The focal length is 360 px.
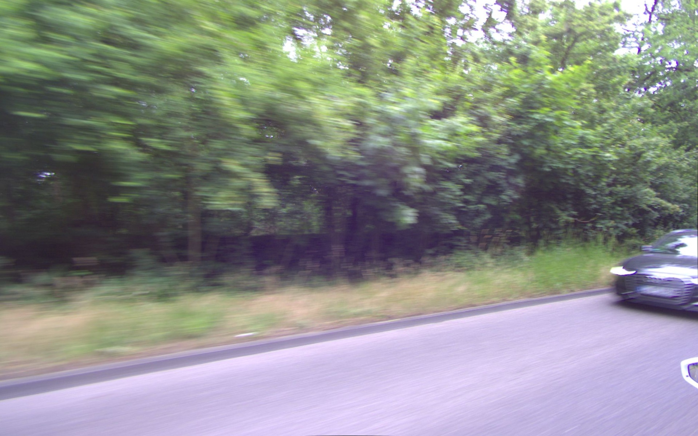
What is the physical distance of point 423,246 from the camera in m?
10.1

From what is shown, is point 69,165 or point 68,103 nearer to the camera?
point 68,103

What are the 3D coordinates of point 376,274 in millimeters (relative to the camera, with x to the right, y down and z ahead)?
(569, 1204, 8248)

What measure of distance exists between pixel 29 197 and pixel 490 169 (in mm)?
9003

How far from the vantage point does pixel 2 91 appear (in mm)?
3900

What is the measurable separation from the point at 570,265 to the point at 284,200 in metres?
6.61

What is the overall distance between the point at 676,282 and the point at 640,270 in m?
0.55

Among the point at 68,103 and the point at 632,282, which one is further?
the point at 632,282

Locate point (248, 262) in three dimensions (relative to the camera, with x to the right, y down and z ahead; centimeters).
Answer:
(-204, 78, 703)

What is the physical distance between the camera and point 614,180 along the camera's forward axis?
11.7 m

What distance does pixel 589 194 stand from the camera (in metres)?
11.3

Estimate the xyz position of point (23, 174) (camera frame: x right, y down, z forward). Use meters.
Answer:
(-5.55, -0.75, 6.05)

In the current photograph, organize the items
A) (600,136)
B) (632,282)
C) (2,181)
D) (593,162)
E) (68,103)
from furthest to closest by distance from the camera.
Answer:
(600,136) > (593,162) > (632,282) > (2,181) > (68,103)

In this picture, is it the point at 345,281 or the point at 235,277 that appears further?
the point at 345,281

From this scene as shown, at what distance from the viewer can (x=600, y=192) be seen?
1134 cm

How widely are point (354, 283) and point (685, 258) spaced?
6148 mm

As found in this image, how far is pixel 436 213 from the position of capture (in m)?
7.84

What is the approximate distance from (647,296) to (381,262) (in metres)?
5.49

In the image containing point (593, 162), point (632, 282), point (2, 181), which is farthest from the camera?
point (593, 162)

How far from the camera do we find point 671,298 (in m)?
7.13

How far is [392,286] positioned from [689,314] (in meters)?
4.97

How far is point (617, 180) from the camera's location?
38.2ft

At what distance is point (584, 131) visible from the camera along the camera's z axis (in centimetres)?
964
